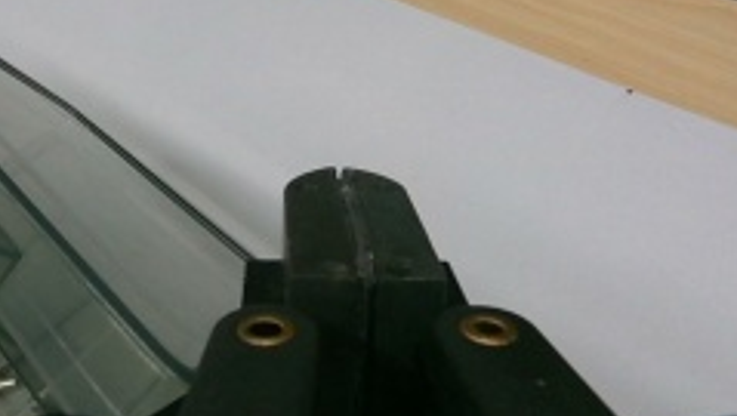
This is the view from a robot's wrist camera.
Q1. is the camera less than 60 centimetres away from the surface at column 223, row 217
A1. yes

Q2. What depth would a depth sensor at the camera report for the surface at column 417, row 377 in centimeters? Say it as you would aloud.
A2. eight centimetres

Q3. Which one is closer to the lens, the surface at column 535, row 248 or the surface at column 436, row 112, in this image?
A3. the surface at column 535, row 248

Q4. How far off is the surface at column 698, row 355 from whoever took this picture in centimeters? Say it as you would aloud.
A4. twenty-three centimetres

Q5. What depth does the camera see the surface at column 427, row 217 at in centimeters? Say it as you would aloud.
A5. twenty-seven centimetres

